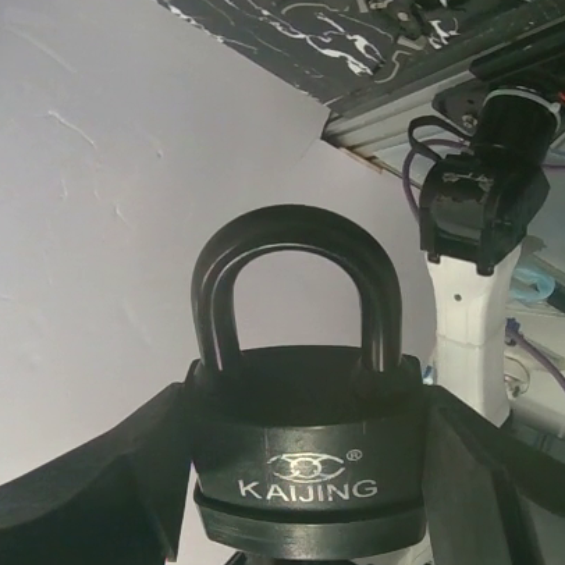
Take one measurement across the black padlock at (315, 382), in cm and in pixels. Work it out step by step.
True size: about 5.4 cm
Edges: (187, 382), (420, 382)
Apparent size = 420 - 187 = 233 px
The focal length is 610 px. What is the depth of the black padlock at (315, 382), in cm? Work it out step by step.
Depth = focal length * true size / apparent size = 610 * 5.4 / 233 = 14.1 cm
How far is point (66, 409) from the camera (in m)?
0.678
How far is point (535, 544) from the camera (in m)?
0.071
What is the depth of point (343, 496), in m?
0.132
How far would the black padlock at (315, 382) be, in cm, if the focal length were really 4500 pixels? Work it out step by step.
Depth = focal length * true size / apparent size = 4500 * 5.4 / 233 = 104.3 cm
